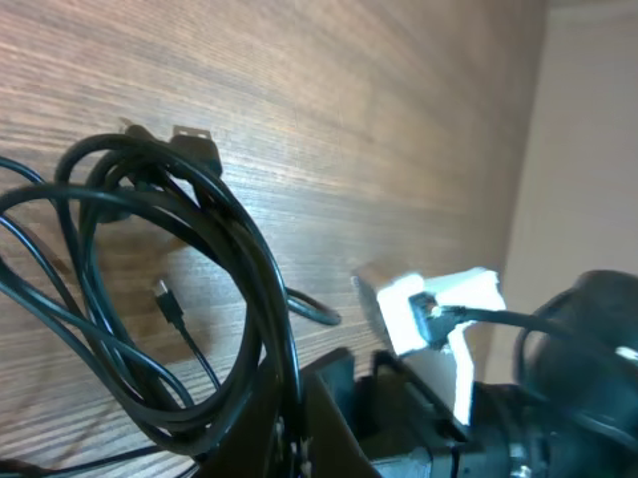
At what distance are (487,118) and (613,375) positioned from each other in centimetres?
49.7

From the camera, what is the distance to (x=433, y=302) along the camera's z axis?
19.6cm

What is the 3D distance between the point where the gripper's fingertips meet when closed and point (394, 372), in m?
0.147

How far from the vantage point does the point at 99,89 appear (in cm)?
19.2

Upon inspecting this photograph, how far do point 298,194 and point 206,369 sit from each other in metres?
0.137

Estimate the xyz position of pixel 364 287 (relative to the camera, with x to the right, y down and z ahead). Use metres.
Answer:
(0.022, 0.024, 0.213)

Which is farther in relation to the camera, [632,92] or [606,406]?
[632,92]

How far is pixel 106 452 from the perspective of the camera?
8.78 inches

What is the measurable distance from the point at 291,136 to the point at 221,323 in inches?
5.38

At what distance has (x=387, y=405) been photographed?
20.5cm

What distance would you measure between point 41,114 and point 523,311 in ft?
2.766

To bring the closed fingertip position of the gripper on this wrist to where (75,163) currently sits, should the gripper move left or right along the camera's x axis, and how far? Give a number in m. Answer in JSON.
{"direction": "left", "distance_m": 0.098}

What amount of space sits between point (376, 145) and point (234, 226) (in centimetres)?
31.4

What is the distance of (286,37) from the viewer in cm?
28.3

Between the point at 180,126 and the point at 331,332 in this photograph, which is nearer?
the point at 180,126

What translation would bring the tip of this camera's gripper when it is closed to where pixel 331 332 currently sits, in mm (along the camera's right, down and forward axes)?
(17, 49, 287)

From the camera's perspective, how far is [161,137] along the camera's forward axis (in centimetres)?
22.1

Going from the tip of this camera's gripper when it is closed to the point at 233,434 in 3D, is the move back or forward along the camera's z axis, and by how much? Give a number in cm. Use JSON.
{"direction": "back", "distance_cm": 3.1}

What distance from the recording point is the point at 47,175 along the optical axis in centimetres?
18.0

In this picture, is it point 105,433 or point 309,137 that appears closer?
point 105,433

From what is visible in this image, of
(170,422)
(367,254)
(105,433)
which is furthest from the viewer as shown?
(367,254)

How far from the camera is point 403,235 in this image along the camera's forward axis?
18.38 inches

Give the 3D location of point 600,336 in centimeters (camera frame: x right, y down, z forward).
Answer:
(12.3, 4.3, 19.4)

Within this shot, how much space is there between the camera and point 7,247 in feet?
0.562

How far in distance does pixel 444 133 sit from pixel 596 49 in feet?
1.561

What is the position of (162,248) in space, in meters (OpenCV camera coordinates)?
(-0.086, 0.006, 0.232)

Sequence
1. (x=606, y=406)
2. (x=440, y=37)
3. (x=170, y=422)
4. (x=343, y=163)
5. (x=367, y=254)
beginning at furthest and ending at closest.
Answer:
(x=440, y=37) → (x=367, y=254) → (x=343, y=163) → (x=606, y=406) → (x=170, y=422)
